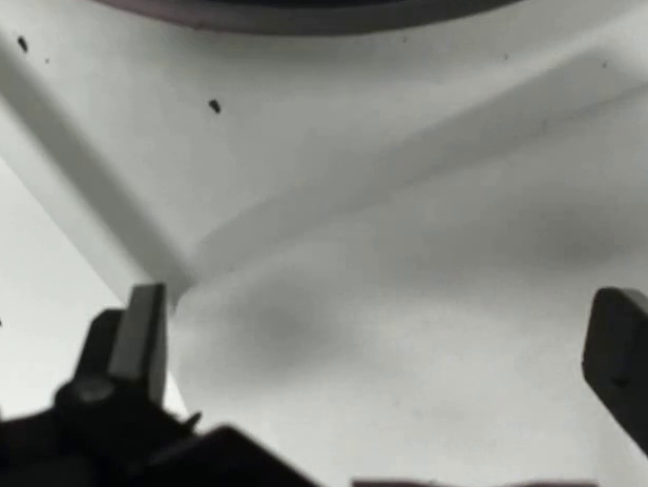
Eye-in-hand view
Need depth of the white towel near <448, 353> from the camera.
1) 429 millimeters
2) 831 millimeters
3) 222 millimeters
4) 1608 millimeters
3
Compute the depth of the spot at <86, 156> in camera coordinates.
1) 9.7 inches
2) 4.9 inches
1
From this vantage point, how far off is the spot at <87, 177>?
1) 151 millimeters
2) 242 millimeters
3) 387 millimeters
2
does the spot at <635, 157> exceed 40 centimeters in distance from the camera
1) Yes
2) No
2
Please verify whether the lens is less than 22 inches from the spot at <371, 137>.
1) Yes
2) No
1
